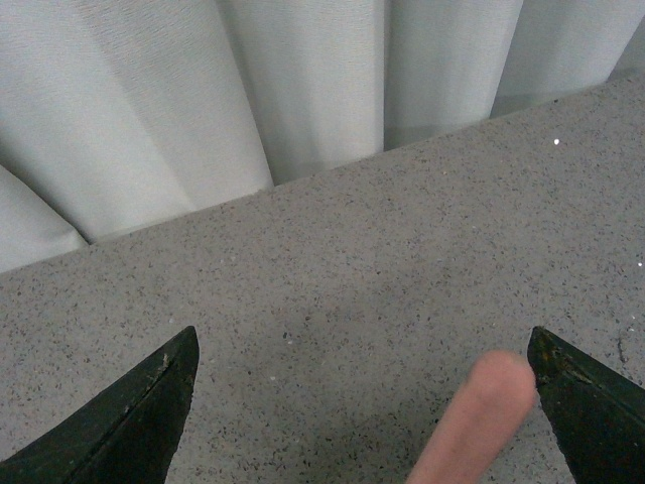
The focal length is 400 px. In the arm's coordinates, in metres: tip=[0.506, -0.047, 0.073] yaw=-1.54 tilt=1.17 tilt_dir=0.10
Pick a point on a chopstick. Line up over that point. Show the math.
Chopstick: at (475, 425)
Where the gripper would land: (378, 454)
Gap right in the image ≈ 0.017 m
Gap up in the image ≈ -0.030 m, after correcting for the viewing angle (in raw pixels, the point is above the landing spot)
Image right, in the arm's axes = (cos(yaw), sin(yaw)) = (cos(-1.54), sin(-1.54)) = (0.031, -1.000)
Image up, in the arm's axes = (-sin(yaw), cos(yaw)) = (1.000, 0.031)
Move = gap right × image right + gap up × image up = 0.017 × (0.031, -1.000) + (-0.030) × (1.000, 0.031) = (-0.029, -0.018) m
Goal = tip + move = (0.506, -0.047) + (-0.029, -0.018) = (0.477, -0.065) m
Length of the move = √((-0.029)² + (-0.018)²) = 0.034 m
Lined up before moving (within 0.02 m)? 0.034 ≥ 0.02, so no
